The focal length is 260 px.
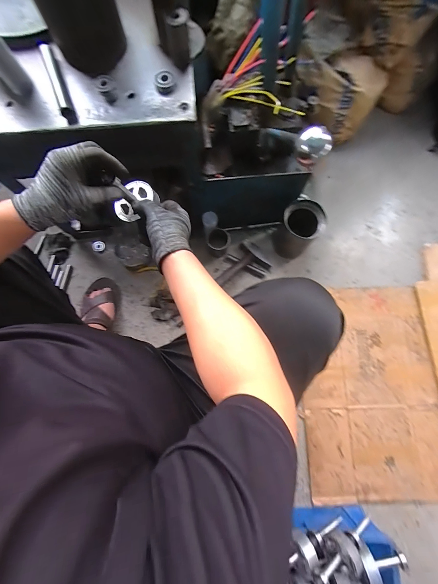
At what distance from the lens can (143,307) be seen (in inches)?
33.86

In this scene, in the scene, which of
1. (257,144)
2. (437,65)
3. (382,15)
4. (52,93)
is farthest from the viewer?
(437,65)

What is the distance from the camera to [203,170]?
65.2 cm

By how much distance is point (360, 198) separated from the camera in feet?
3.150

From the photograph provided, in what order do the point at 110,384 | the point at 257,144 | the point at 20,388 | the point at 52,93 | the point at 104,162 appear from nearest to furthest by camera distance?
1. the point at 20,388
2. the point at 110,384
3. the point at 104,162
4. the point at 52,93
5. the point at 257,144

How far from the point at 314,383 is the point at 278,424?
24.32 inches

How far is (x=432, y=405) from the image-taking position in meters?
0.786

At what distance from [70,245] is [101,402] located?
0.783m

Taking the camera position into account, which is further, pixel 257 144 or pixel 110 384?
pixel 257 144

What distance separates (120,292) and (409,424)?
3.183ft

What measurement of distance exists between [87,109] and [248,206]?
48.9 centimetres

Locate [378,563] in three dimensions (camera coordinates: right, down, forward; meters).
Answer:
(0.347, 0.593, 0.577)

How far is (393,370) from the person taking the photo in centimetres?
80.7

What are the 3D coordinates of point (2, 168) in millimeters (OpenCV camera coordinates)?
(-465, -265, 568)

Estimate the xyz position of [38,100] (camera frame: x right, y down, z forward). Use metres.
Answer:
(-0.333, -0.354, 0.488)

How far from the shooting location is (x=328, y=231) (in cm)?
92.3

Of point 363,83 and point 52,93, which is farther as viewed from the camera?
point 363,83

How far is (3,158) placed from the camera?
544 millimetres

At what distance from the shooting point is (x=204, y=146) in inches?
22.74

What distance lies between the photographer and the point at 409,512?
739mm

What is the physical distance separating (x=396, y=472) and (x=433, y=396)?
245mm

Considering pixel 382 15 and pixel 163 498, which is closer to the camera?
pixel 163 498

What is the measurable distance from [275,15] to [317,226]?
1.510ft
